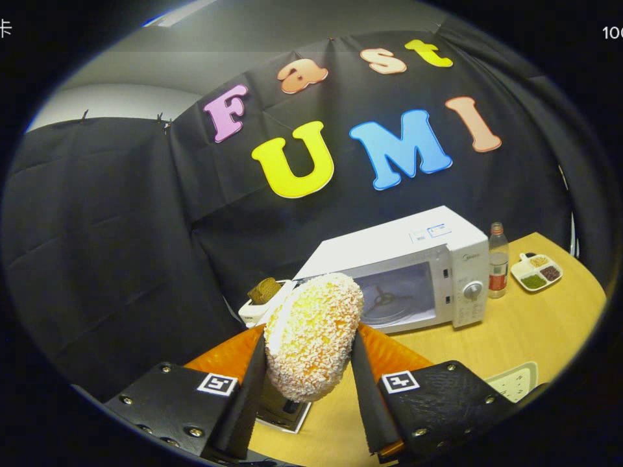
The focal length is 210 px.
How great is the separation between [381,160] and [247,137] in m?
0.59

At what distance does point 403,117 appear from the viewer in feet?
2.07

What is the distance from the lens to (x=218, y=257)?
939 millimetres

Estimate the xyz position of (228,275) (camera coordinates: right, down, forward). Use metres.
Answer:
(-0.402, 0.230, 0.942)

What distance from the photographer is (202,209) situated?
93.3 centimetres

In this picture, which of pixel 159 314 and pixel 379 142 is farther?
pixel 159 314

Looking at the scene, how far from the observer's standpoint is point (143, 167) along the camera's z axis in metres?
0.76

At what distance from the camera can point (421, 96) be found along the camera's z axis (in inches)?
22.64

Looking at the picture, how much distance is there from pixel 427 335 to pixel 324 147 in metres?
0.78

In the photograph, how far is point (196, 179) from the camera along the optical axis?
3.023ft

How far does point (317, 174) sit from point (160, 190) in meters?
0.78

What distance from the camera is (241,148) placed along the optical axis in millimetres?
841

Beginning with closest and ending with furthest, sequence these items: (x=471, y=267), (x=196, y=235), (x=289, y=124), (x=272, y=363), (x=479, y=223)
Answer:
(x=272, y=363) < (x=471, y=267) < (x=479, y=223) < (x=289, y=124) < (x=196, y=235)

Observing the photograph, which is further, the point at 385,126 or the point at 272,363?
the point at 385,126

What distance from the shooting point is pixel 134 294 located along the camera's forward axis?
74.6 cm

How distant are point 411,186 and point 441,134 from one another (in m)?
0.28

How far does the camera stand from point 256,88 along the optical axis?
74.9 centimetres

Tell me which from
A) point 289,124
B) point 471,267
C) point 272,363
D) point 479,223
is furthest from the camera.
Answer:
point 289,124

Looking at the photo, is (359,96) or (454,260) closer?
(454,260)

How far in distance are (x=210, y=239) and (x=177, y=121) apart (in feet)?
2.81

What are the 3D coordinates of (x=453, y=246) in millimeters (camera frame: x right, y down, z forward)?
(249, 24, 305)

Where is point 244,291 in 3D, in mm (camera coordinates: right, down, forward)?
(-324, 320, 945)

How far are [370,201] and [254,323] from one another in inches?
24.47
